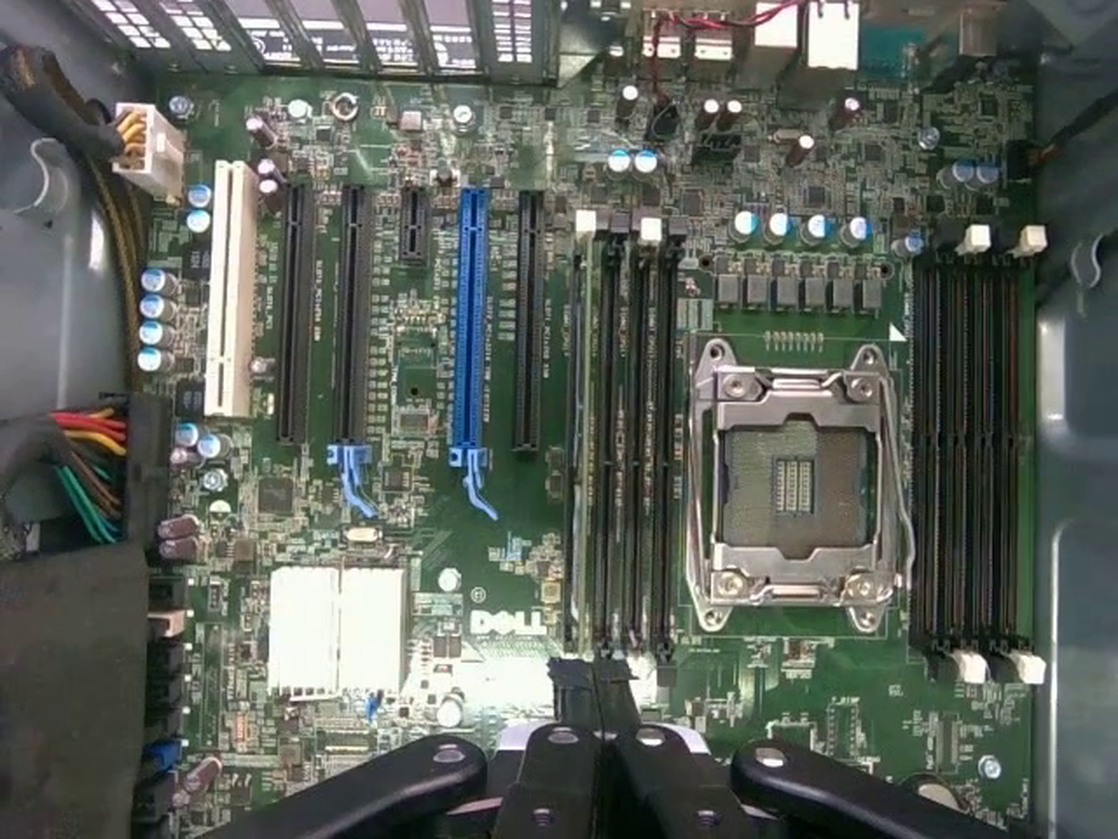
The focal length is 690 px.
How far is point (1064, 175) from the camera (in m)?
0.240
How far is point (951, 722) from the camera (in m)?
0.246
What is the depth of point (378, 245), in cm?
24.4
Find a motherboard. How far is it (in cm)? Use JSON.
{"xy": [607, 366], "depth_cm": 24.4}
